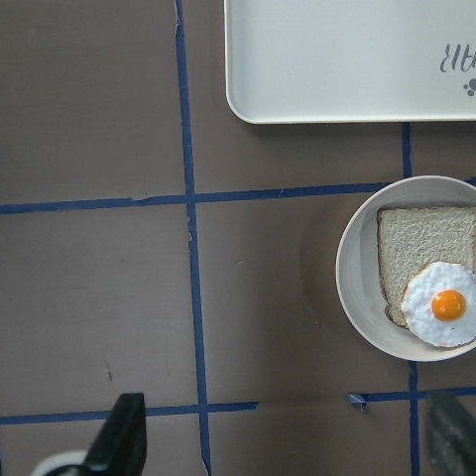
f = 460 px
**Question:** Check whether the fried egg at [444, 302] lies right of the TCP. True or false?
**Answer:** True.

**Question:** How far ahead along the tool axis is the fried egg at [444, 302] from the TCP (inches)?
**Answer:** Ignoring sideways offset, the fried egg at [444, 302] is ahead of the fingertips along the gripper's axis by 12.8 inches.

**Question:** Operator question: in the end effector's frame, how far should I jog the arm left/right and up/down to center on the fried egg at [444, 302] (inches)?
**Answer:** To center the fried egg at [444, 302] on the tool axis, the gripper moves 7.7 inches right and 1.8 inches down.

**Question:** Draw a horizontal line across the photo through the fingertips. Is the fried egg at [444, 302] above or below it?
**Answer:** The fried egg at [444, 302] appears above the fingertips in the photo.

